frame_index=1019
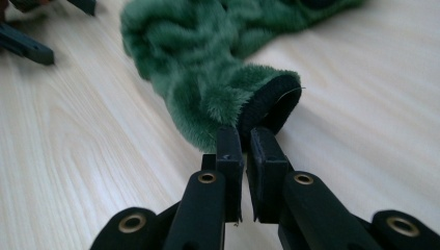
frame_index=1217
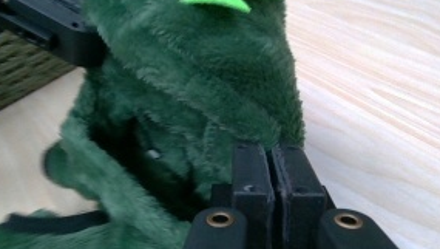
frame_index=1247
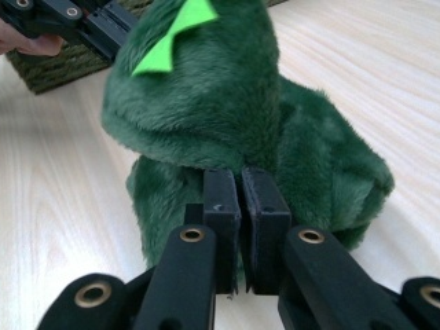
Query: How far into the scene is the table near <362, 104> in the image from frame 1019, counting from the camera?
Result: Roughly 6.0 inches.
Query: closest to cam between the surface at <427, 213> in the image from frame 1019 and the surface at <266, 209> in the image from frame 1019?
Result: The closer one is the surface at <266, 209> in the image from frame 1019.
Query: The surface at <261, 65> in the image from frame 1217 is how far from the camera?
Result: Roughly 3.7 inches from the viewpoint.
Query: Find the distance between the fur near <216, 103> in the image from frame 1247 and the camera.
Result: The fur near <216, 103> in the image from frame 1247 sits about 3.5 inches away.
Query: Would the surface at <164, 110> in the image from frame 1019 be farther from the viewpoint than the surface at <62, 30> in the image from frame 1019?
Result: no
